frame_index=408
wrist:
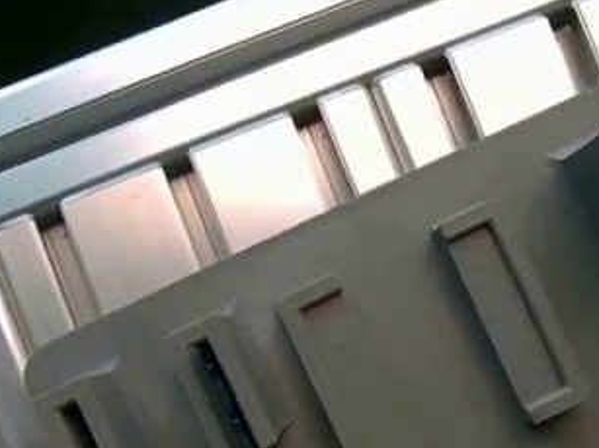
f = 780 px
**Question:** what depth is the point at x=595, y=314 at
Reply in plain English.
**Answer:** The depth of the point at x=595, y=314 is 20.9 centimetres.

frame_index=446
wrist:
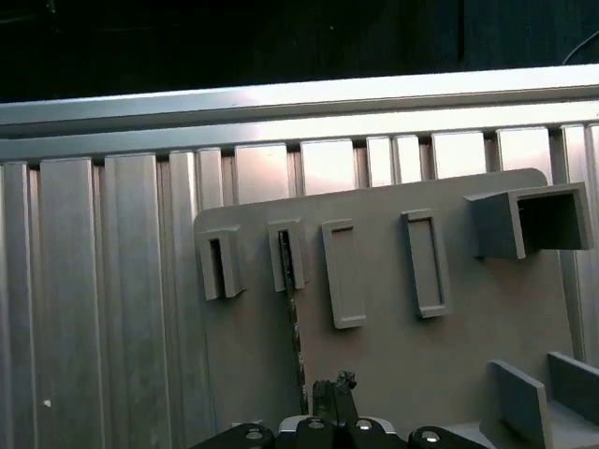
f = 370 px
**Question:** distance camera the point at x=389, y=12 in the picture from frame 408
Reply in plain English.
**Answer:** From the lens, the point at x=389, y=12 in the picture from frame 408 is about 23.1 centimetres away.

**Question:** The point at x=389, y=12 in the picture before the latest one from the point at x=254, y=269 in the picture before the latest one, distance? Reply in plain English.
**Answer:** Going straight from the point at x=389, y=12 in the picture before the latest one to the point at x=254, y=269 in the picture before the latest one covers 8.4 centimetres.

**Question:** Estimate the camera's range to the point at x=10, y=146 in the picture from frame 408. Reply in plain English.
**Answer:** The distance from the camera to the point at x=10, y=146 in the picture from frame 408 is 22.5 centimetres.

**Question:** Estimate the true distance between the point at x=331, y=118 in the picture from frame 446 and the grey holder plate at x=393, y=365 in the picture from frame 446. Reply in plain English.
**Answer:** The estimated distance from the grey holder plate at x=393, y=365 in the picture from frame 446 to the point at x=331, y=118 in the picture from frame 446 is 14.8 centimetres.

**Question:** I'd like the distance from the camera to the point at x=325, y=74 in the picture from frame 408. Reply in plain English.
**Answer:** The point at x=325, y=74 in the picture from frame 408 lies at roughly 22.6 centimetres from the camera.

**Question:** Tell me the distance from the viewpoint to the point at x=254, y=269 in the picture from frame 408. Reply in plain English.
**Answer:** In camera coordinates, the point at x=254, y=269 in the picture from frame 408 has a depth of 21.3 centimetres.

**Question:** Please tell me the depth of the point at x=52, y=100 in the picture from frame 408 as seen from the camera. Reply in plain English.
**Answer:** Measured from the camera, the point at x=52, y=100 in the picture from frame 408 is 22.5 centimetres away.

